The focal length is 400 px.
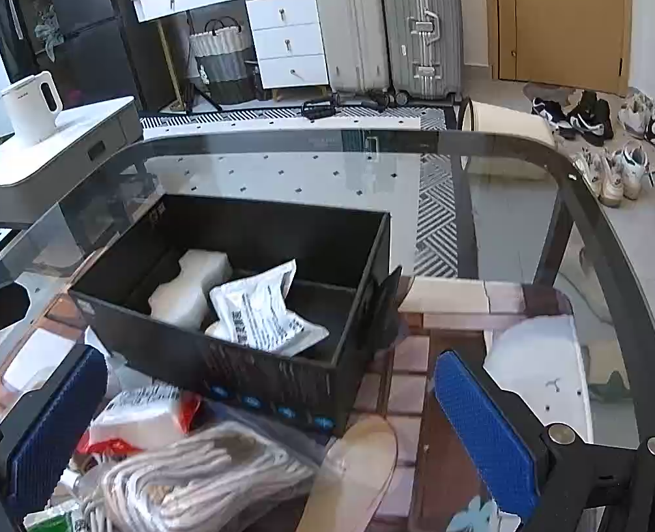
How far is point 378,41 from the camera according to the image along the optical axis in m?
1.595

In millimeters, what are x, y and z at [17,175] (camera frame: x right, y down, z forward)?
(-846, -241, 835)

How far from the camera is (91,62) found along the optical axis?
1860mm

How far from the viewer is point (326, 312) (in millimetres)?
285

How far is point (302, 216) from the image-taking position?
0.886ft

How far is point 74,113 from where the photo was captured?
1215 mm

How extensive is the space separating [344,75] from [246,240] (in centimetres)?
170.1

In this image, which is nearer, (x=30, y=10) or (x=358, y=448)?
(x=358, y=448)

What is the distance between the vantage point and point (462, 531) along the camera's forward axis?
0.543 feet

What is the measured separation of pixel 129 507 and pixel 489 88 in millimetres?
2245

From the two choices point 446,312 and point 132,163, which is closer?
point 446,312

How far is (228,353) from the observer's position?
0.188 metres

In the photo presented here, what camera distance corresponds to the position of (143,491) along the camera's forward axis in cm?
13.1

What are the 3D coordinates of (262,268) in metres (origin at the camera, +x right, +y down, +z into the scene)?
(-0.051, 0.002, 0.311)

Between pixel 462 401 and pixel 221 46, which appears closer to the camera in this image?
pixel 462 401

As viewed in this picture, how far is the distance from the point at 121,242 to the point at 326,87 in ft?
6.023

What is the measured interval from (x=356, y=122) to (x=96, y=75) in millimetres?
1613

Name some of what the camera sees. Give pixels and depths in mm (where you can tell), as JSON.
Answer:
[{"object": "red-and-white packet", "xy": [139, 416], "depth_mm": 176}, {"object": "glass table", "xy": [513, 192]}, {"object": "white printed packet", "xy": [262, 312], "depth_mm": 279}, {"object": "black open box", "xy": [227, 364], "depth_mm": 197}, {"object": "kettle", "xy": [31, 110], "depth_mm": 959}]
